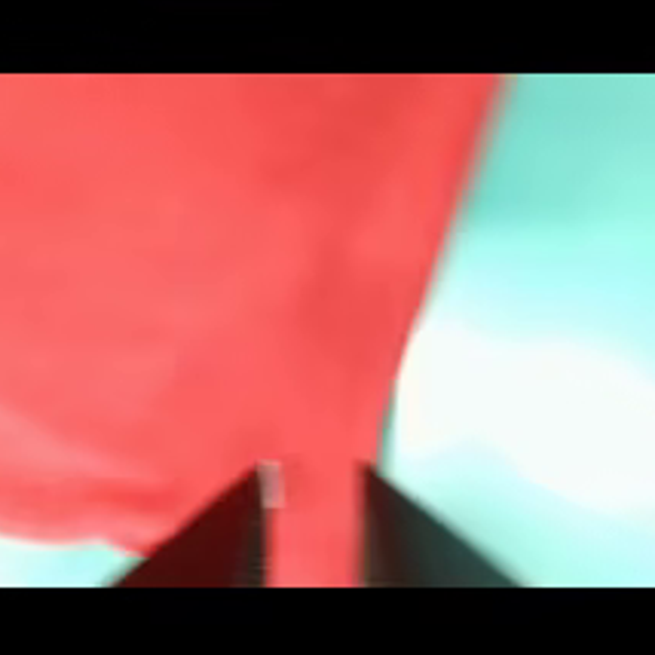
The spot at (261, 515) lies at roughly 5.5in from the camera.
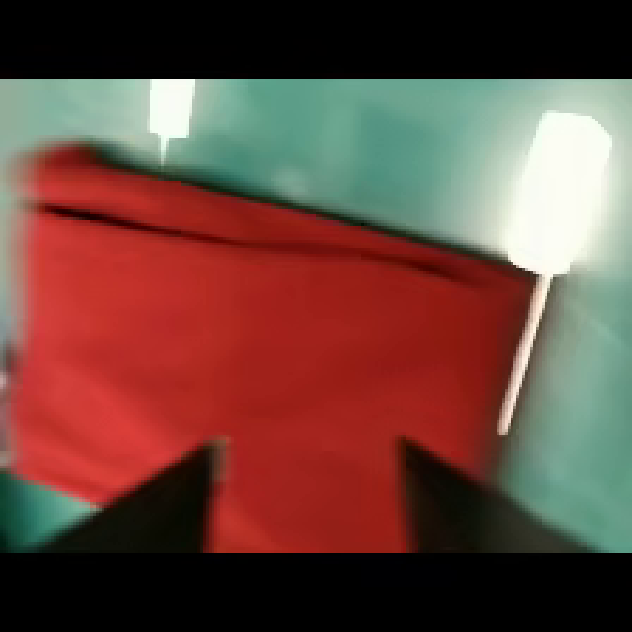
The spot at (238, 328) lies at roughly 12.3in from the camera.
